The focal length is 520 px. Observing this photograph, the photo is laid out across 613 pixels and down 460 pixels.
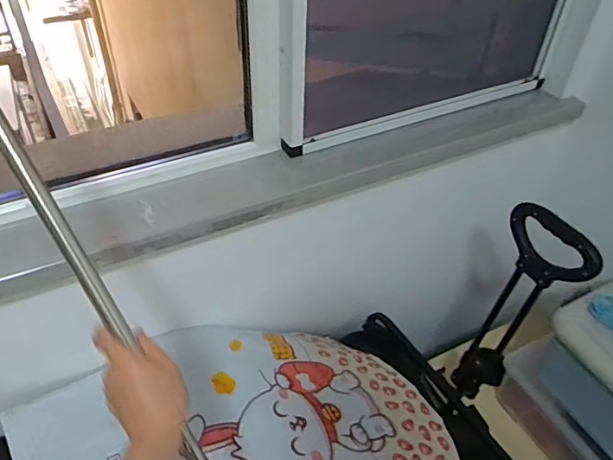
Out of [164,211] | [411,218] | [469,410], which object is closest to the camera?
[164,211]

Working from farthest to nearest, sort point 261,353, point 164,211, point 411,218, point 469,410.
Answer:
point 411,218 → point 469,410 → point 261,353 → point 164,211

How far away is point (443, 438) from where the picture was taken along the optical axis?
35.24 inches

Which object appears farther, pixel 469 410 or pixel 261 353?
pixel 469 410

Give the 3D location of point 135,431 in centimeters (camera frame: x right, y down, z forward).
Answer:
(-15.0, 17.7, 45.1)

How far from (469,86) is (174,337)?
31.52 inches

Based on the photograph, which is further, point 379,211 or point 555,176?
point 379,211

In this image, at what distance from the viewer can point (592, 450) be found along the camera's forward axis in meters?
0.983

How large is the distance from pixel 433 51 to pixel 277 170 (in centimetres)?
53.3

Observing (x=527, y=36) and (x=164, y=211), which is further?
(x=527, y=36)

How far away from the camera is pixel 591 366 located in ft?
3.026

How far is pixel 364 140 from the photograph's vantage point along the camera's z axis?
95.2cm

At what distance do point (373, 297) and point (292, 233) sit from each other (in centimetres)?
29.4

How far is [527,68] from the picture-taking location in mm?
1072

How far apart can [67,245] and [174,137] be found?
54.8 centimetres

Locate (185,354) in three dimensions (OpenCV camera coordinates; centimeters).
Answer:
(-20.7, 21.4, 88.4)

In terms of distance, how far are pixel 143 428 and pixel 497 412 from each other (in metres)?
0.932

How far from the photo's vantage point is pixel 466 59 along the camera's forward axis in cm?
112.5

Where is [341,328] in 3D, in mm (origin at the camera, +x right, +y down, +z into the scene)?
(104, 290, 1547)

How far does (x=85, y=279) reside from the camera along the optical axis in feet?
1.519

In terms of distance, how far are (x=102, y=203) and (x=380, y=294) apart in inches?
37.11

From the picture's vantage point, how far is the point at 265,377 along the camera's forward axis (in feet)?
2.874

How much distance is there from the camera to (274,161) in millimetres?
885
